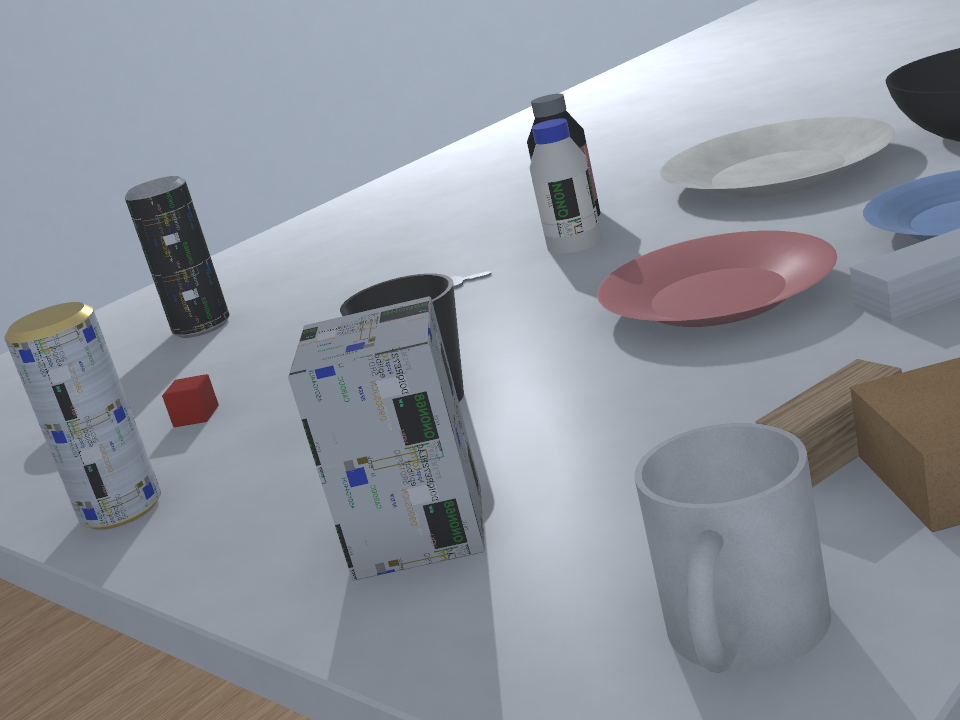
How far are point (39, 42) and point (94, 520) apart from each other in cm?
358.6

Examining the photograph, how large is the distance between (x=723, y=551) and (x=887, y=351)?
310mm

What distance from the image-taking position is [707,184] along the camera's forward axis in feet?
3.695

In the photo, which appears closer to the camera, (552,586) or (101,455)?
(552,586)

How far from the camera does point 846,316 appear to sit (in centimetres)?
79.7

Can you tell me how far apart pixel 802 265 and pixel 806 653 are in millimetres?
424

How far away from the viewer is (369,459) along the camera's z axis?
609 millimetres

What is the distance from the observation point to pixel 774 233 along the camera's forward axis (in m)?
0.920

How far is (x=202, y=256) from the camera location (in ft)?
3.496

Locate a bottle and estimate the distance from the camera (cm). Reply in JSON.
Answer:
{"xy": [563, 190], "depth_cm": 103.2}

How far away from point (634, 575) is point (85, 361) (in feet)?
1.153

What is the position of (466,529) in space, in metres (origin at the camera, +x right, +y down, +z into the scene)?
(-0.007, 0.086, 0.625)

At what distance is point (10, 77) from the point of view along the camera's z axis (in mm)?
4002

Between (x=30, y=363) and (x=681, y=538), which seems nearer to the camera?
(x=681, y=538)

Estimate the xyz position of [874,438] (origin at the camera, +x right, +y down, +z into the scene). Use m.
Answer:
(0.192, 0.038, 0.599)

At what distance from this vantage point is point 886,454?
58.8 centimetres

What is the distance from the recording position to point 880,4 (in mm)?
1786

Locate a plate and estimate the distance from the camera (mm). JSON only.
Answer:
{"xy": [777, 156], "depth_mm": 1164}
